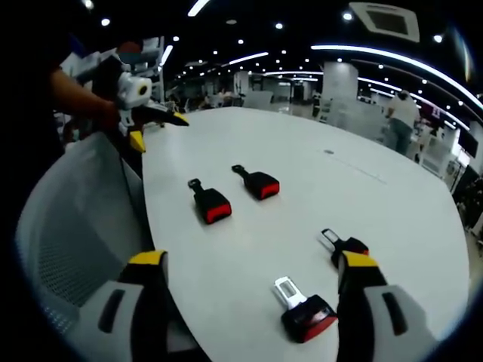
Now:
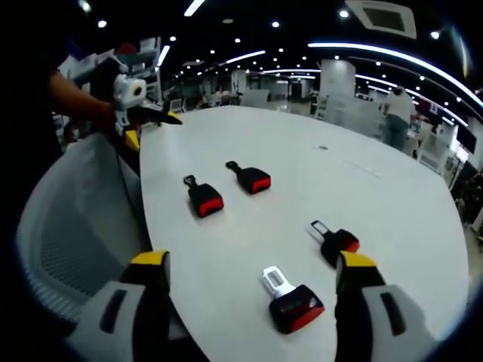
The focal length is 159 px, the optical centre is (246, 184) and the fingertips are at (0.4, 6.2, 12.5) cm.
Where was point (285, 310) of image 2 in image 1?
[298, 320]
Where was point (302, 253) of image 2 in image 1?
[312, 262]
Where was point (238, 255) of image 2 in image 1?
[248, 264]
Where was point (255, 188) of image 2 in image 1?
[263, 193]
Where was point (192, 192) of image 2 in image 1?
[198, 197]
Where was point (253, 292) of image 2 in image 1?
[264, 303]
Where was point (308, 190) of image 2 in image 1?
[316, 196]
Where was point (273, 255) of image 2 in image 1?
[284, 264]
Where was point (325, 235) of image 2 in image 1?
[336, 244]
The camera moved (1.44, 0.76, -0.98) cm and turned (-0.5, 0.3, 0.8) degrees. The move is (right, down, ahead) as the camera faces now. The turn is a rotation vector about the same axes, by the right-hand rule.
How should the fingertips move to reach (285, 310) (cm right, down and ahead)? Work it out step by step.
Match in image 1: (298, 320)
Lens distortion: too large to triangulate
Depth by eye ≈ 11.6 cm
Right of the camera ≈ 3.8 cm
Down from the camera ≈ 12.2 cm
Offset = (right, down, depth) - fingertips = (3.8, 12.2, 11.6) - (0.4, 6.2, 12.5) = (3.4, 6.0, -0.9) cm
Would closing now pinch that exact spot? no
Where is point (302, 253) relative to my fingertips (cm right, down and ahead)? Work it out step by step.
Match in image 1: (312, 262)
Lens distortion: too large to triangulate
Depth by eye ≈ 20.1 cm
Right of the camera ≈ 7.9 cm
Down from the camera ≈ 9.7 cm
Offset = (right, down, depth) - fingertips = (7.9, 9.7, 20.1) - (0.4, 6.2, 12.5) = (7.5, 3.5, 7.6) cm
Would closing now pinch that exact spot? no
